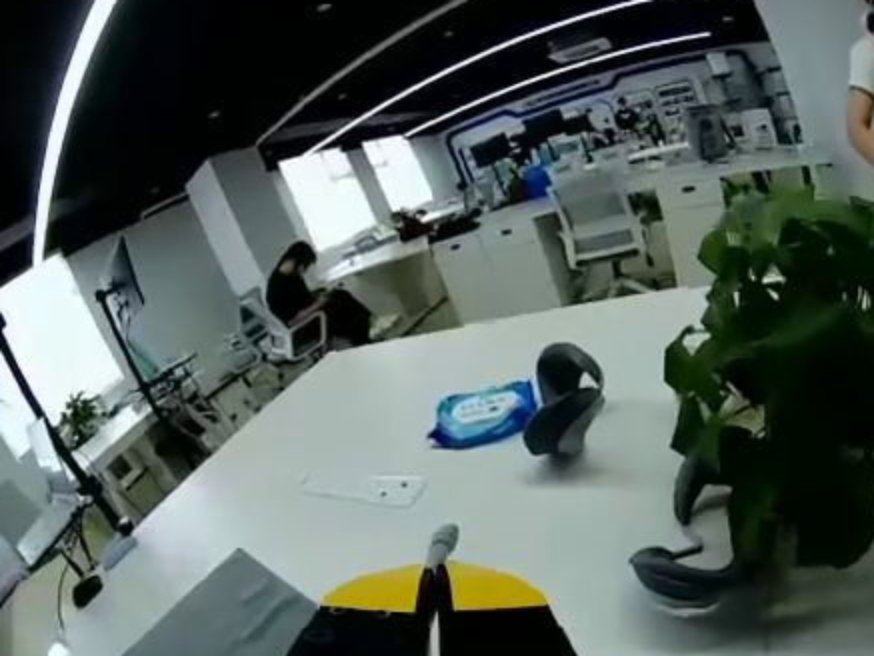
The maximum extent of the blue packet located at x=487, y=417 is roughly 16.8 centimetres.
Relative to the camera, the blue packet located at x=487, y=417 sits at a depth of 65.5 centimetres.
